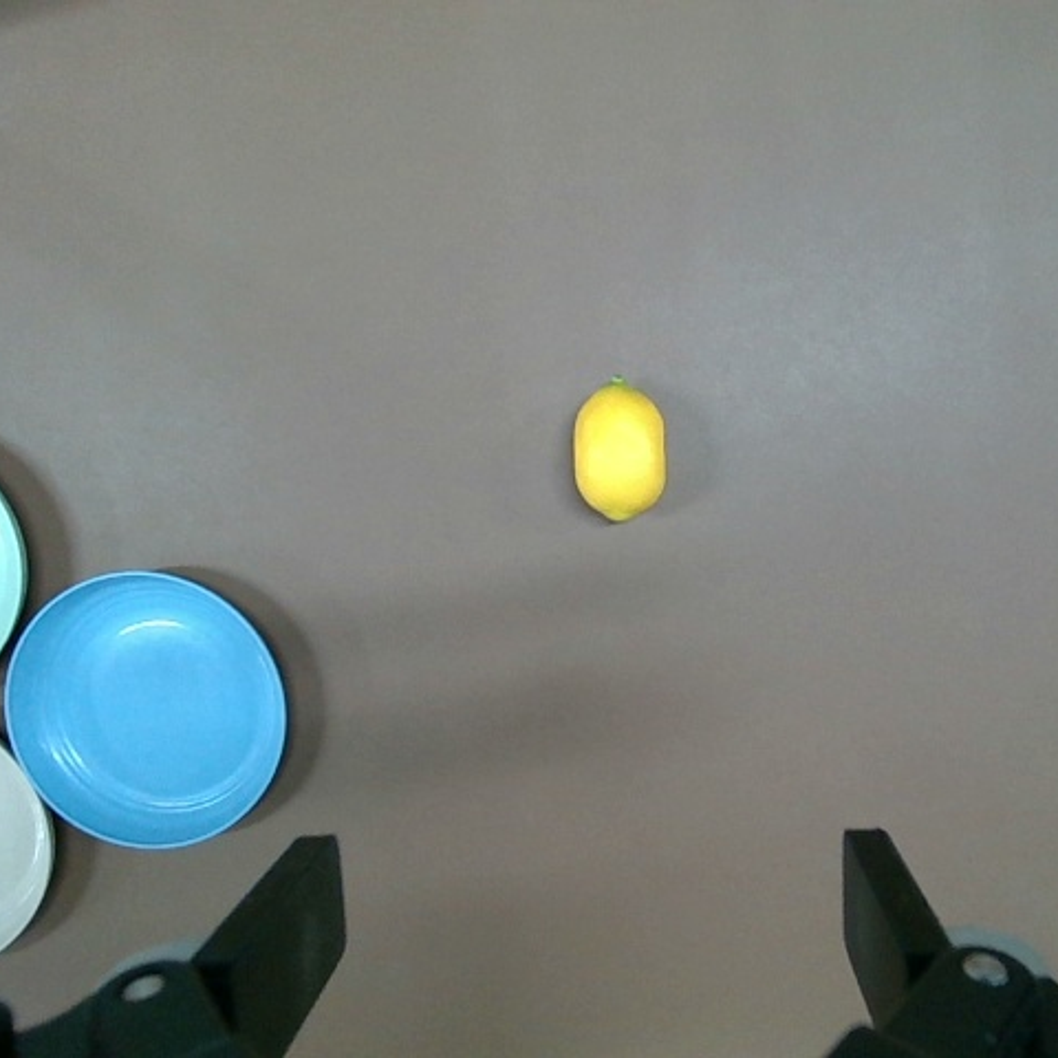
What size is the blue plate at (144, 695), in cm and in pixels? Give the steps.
Physical size ≈ 19.7 cm
Opposite edges: (44, 608), (246, 810)
Apparent size = √((246 − 44)² + (810 − 608)²) = 286 px
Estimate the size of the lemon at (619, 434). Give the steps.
Physical size ≈ 9.3 cm
Opposite edges: (619, 378), (619, 521)
Apparent size = 521 − 378 = 143 px
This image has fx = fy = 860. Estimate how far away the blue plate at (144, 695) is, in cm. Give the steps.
Depth = focal length × physical size / apparent size = 860 × 19.7 / 286 = 59.2 cm
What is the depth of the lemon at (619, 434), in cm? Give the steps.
Depth = focal length × physical size / apparent size = 860 × 9.3 / 143 = 55.9 cm
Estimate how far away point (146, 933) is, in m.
0.629
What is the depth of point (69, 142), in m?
0.573
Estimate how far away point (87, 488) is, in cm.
59.7
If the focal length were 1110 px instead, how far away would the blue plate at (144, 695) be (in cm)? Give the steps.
Depth = focal length × physical size / apparent size = 1110 × 19.7 / 286 = 76.5 cm
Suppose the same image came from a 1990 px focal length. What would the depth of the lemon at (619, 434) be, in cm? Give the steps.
Depth = focal length × physical size / apparent size = 1990 × 9.3 / 143 = 129.4 cm
